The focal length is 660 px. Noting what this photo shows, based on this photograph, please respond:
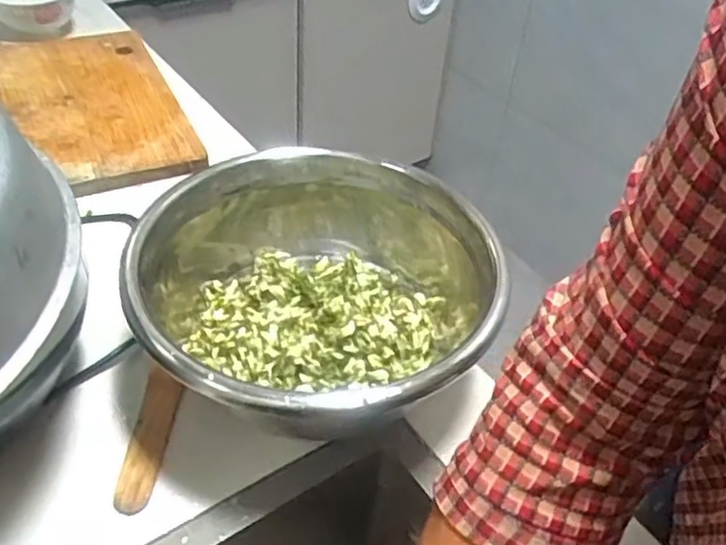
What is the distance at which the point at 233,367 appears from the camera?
49.4 centimetres

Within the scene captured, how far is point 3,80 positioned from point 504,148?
1.258 meters

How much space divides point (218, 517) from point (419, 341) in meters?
0.199

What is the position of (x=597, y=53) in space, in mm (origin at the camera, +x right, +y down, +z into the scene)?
(584, -545, 1633)

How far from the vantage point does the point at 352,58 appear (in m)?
1.518

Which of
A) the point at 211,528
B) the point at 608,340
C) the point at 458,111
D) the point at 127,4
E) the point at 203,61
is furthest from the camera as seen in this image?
the point at 458,111

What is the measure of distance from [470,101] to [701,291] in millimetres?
1440

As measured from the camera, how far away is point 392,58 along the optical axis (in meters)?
1.570

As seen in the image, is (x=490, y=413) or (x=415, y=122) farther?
(x=415, y=122)

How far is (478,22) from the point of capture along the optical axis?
149.9cm

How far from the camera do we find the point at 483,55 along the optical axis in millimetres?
1544

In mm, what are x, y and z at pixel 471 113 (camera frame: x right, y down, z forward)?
(273, -400, 1653)

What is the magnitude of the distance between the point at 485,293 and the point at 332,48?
3.469ft

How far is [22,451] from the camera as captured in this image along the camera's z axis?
1.518 feet

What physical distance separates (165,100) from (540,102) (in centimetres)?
113.8

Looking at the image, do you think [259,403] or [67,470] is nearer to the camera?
[259,403]

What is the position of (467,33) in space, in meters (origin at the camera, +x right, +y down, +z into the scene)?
(0.244, -0.557, 1.527)

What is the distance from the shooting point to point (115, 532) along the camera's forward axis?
0.424 metres

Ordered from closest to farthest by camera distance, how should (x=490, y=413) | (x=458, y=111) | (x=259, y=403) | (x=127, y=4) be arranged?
(x=490, y=413) → (x=259, y=403) → (x=127, y=4) → (x=458, y=111)

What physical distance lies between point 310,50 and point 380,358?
1.092 metres

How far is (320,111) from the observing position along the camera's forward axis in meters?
1.599

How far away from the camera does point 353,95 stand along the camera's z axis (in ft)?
5.302

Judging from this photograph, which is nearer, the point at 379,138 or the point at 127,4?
the point at 127,4
